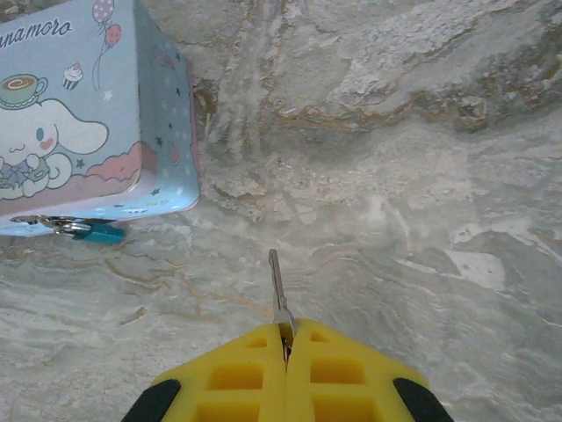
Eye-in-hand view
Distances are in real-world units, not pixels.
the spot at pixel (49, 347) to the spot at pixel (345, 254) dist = 24.0 cm.
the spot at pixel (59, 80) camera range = 20.4 cm.
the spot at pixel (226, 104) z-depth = 26.0 cm.
